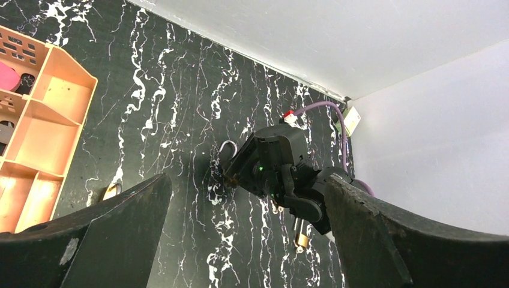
- Along the tool's pointing axis, how far past the tip is the orange tray at [47, 113] (centimetres)? Don't use digits.
- Eighteen centimetres
- Which direction and how far sideways to align the fingertips with the orange tray at [47, 113] (centimetres)? Don't use digits.
- Twenty-eight centimetres left
